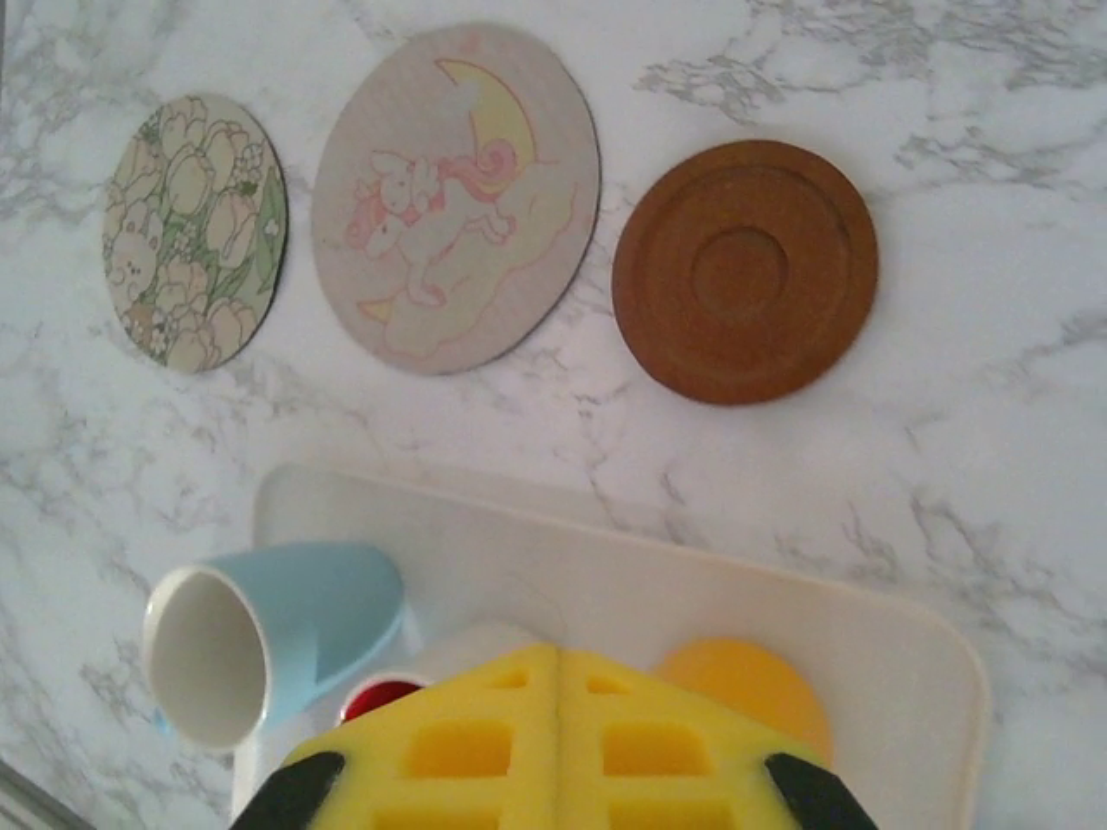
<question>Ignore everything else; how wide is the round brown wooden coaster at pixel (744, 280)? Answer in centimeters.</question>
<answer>10.8 centimeters.</answer>
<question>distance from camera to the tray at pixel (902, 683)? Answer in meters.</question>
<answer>0.264 meters.</answer>
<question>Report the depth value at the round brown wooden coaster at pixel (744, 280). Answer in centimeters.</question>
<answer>28.4 centimeters.</answer>
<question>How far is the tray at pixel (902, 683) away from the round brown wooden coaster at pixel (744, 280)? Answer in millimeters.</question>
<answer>172 millimeters.</answer>
